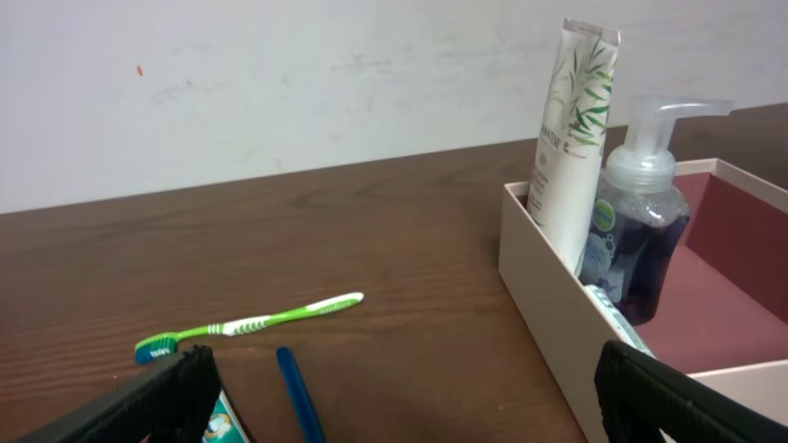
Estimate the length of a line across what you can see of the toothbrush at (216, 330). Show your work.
Actual size: about 18.1 cm
Endpoints: (134, 353), (356, 293)
Apparent size = sqrt((356 - 134)^2 + (353 - 293)^2) = 230 px
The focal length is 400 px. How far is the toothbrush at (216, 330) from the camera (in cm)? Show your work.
Distance from the camera = focal length * actual size / apparent size = 400 * 18.1 / 230 = 31.5 cm
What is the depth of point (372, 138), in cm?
60.2
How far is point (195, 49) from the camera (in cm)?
50.2
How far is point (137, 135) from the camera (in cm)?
54.1
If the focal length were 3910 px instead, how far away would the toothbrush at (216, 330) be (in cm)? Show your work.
Distance from the camera = focal length * actual size / apparent size = 3910 * 18.1 / 230 = 307.7 cm
